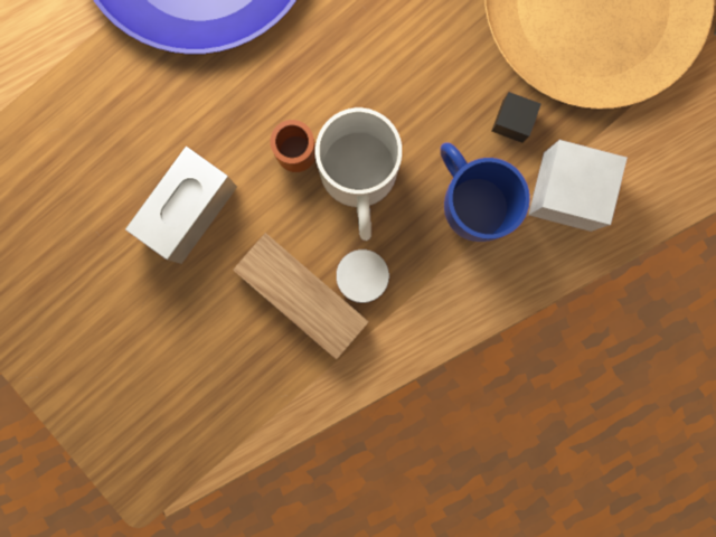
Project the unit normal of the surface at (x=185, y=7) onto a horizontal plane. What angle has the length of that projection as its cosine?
roughly 90 deg
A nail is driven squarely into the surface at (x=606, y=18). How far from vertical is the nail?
roughly 0 deg
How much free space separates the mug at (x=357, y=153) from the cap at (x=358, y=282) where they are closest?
roughly 16 mm
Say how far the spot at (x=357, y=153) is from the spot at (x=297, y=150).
roughly 58 mm
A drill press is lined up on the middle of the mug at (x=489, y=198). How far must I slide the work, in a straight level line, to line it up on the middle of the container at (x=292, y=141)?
roughly 182 mm
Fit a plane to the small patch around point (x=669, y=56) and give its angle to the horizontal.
roughly 25 deg
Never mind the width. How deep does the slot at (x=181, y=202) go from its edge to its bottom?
roughly 7 mm
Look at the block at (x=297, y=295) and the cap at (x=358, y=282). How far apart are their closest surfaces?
roughly 5 mm
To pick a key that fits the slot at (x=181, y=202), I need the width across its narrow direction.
roughly 23 mm
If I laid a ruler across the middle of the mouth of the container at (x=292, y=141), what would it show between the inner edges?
roughly 31 mm
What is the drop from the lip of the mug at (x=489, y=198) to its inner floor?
roughly 71 mm
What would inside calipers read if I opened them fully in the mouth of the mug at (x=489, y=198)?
roughly 64 mm
